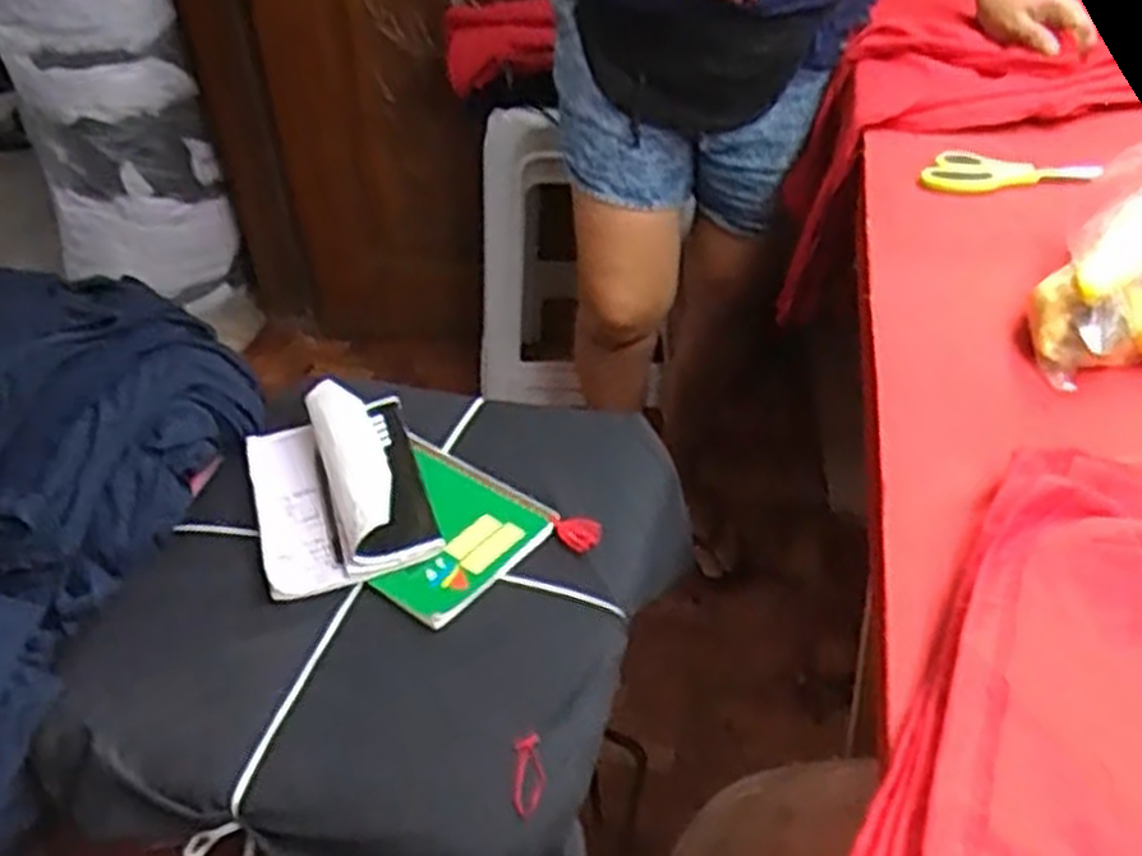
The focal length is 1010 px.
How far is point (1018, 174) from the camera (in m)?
0.879
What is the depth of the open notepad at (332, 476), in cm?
87.0
